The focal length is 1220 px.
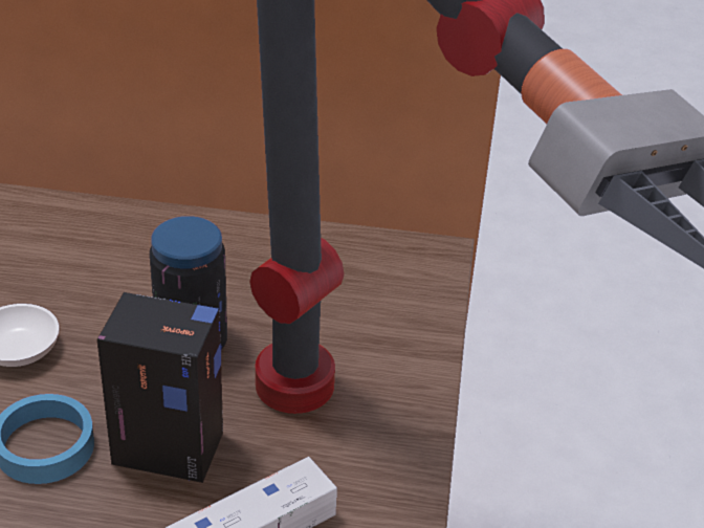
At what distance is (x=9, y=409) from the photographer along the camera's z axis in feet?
3.79

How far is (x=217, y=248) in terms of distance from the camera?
117.9cm

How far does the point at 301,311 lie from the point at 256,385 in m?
0.14

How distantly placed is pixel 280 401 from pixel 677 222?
491mm

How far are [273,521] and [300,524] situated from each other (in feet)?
0.12

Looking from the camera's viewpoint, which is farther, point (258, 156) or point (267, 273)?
point (258, 156)

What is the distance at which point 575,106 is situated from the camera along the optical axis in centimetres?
84.9

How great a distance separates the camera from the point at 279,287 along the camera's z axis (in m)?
1.11

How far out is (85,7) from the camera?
1.53 metres

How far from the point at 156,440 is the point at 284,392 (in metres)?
0.14

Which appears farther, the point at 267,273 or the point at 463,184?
the point at 463,184

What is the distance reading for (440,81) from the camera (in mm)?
1527

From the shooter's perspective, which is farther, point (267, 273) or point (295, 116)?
point (267, 273)

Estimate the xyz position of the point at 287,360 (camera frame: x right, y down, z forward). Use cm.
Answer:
(-6.2, 9.3, 117.5)

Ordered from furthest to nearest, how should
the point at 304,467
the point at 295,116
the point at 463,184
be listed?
the point at 463,184 > the point at 304,467 > the point at 295,116

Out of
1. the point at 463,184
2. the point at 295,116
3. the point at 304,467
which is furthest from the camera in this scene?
the point at 463,184

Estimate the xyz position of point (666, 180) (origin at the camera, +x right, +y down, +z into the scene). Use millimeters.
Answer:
(225, -60, 877)

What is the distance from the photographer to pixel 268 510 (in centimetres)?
105.6

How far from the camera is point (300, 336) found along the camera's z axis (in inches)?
45.45

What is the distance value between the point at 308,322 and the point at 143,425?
180 mm

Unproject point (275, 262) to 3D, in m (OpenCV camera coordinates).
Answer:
(-0.070, -0.001, 1.109)

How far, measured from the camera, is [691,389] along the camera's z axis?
2518mm

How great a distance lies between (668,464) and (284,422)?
1.36 metres
